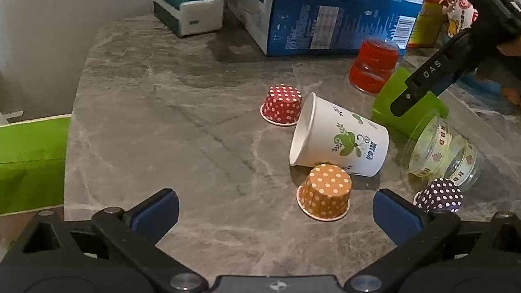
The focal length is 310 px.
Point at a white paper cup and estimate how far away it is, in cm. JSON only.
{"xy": [333, 135], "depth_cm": 24.9}
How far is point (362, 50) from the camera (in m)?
0.403
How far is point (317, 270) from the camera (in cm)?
20.4
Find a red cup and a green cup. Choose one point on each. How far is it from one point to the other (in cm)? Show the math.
Red cup: at (280, 107), depth ≈ 32.5 cm
Green cup: at (417, 115), depth ≈ 31.8 cm
Offset in the image plane ≈ 15.4 cm
Depth offset = 32.5 - 31.8 = 0.7 cm
Total distance = √(offset in the image plane² + depth offset²) = √(15.4² + 0.7²) = 15.4 cm
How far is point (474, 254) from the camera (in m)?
0.062
